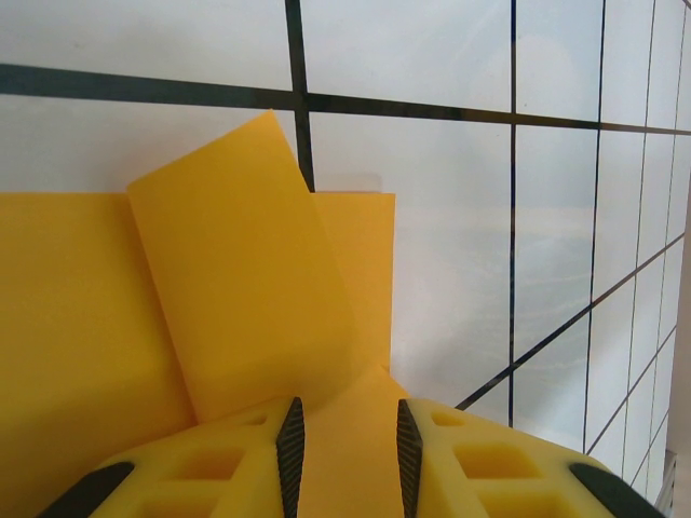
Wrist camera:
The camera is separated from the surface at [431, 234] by 12.9 cm.
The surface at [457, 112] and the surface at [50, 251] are 11.4 cm apart.
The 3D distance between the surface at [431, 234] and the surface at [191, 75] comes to 8.0 cm.
